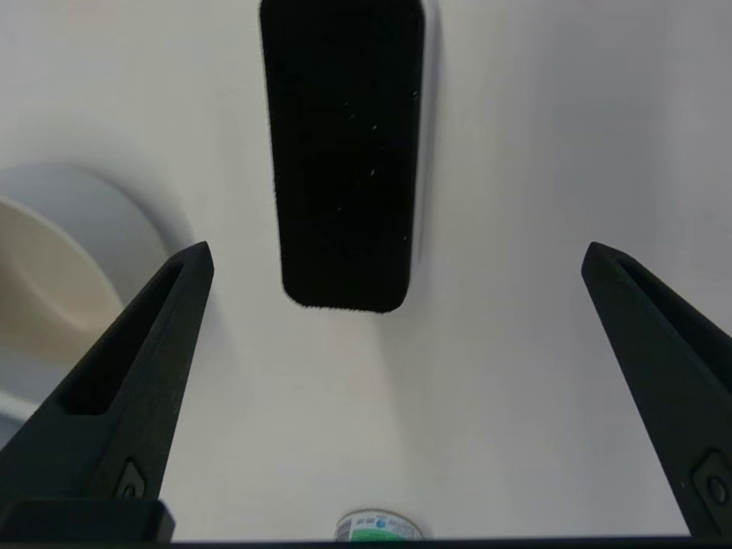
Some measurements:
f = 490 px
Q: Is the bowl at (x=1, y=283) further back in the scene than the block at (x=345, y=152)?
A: Yes
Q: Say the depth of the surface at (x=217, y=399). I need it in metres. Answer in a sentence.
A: Measured from the camera, the surface at (x=217, y=399) is 0.327 metres away.
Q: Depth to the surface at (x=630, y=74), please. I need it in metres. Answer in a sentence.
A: Relative to the camera, the surface at (x=630, y=74) sits at a depth of 0.199 metres.
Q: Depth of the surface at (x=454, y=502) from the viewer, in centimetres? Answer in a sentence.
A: In camera coordinates, the surface at (x=454, y=502) has a depth of 34.4 centimetres.
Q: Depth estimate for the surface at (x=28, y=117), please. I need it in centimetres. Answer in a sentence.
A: The distance between the lens and the surface at (x=28, y=117) is 24.5 centimetres.
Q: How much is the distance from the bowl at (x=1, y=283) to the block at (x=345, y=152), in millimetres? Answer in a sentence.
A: A string stretched from the bowl at (x=1, y=283) to the block at (x=345, y=152) would measure 199 millimetres.
